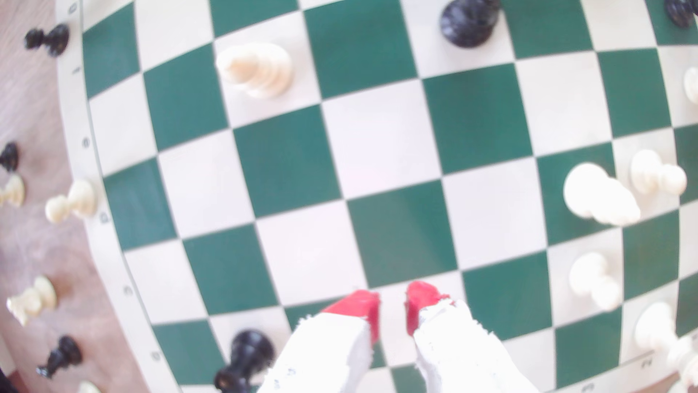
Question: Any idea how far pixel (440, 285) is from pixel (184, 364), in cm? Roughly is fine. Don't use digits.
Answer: thirteen centimetres

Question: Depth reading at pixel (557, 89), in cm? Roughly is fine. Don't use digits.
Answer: fifteen centimetres

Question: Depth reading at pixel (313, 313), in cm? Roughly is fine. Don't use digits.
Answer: eighteen centimetres

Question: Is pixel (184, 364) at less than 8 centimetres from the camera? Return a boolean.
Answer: false

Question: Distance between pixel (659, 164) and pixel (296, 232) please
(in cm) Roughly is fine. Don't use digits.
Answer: fifteen centimetres

